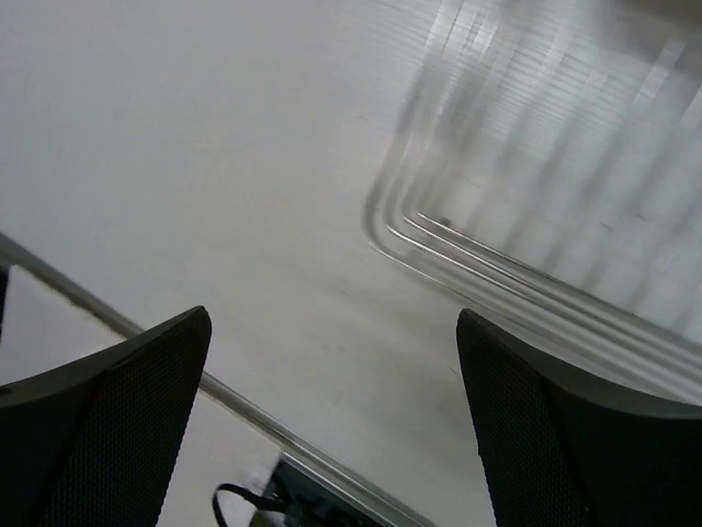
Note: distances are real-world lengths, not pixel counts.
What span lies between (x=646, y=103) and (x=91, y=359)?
343 millimetres

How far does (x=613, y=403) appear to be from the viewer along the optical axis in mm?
71

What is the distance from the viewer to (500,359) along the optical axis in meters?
0.11

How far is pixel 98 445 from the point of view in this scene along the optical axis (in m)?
0.08

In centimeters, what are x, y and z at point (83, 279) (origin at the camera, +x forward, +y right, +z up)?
(49.5, -31.1, -1.1)

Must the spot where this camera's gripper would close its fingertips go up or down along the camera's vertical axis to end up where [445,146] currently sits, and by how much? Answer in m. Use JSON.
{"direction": "up", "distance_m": 0.112}

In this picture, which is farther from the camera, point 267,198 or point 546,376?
point 267,198

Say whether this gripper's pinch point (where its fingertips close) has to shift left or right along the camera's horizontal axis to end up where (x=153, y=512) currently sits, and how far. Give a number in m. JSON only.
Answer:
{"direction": "left", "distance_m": 0.044}

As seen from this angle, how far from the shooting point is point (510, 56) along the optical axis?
1.007ft

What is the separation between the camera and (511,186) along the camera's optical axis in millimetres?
322

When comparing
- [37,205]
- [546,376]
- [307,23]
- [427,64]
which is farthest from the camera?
[37,205]

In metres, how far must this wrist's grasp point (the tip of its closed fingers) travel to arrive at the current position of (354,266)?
0.23

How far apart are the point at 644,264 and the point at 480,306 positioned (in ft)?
0.38

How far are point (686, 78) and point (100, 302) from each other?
1.882 feet

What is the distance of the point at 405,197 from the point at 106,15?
351 mm

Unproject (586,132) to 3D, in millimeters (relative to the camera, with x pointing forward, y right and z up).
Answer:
(298, 165, 97)

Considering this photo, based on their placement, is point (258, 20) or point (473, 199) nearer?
point (473, 199)

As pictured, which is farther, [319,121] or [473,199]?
[319,121]

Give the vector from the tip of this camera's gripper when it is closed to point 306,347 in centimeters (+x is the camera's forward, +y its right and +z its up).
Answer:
(25.8, -3.6, -5.7)

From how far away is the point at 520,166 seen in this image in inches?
12.49

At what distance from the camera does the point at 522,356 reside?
3.92 inches

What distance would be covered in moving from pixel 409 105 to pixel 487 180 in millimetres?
85

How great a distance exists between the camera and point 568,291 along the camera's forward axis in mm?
320

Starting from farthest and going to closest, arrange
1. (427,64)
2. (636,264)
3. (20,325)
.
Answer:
(20,325) → (427,64) → (636,264)

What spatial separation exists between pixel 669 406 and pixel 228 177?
390 mm

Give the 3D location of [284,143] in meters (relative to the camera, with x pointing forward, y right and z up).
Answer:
(0.379, -0.059, 0.112)

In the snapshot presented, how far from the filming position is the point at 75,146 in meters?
0.46
